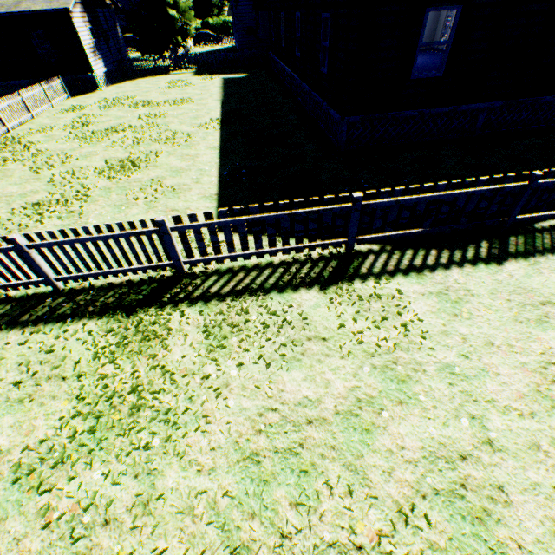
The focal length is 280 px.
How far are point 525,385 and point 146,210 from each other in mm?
8674

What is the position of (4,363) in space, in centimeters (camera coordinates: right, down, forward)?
(-436, 138, 443)

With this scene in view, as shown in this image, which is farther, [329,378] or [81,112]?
[81,112]

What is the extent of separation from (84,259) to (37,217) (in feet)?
13.6

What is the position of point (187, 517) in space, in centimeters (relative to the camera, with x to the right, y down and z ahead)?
(-96, 256, 296)

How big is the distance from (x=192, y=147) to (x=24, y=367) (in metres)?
9.37

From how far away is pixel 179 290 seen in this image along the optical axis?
212 inches

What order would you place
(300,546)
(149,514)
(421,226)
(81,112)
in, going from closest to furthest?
(300,546) < (149,514) < (421,226) < (81,112)

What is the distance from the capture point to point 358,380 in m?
3.92

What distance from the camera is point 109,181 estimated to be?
9133mm

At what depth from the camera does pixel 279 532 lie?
9.28 feet

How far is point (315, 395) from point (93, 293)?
15.2 ft

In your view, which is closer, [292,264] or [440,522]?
[440,522]

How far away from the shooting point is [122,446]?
3.48 metres

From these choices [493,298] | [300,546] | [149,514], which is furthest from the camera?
[493,298]

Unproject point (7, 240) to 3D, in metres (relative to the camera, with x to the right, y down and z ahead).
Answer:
(-4.66, -0.64, 4.79)

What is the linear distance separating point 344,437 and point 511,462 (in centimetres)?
184

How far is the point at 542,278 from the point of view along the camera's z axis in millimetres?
5078

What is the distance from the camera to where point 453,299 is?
4.85 meters

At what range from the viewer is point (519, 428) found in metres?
3.38

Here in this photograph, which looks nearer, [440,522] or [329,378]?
[440,522]

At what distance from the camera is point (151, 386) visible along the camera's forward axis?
400cm

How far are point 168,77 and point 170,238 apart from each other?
25760 millimetres
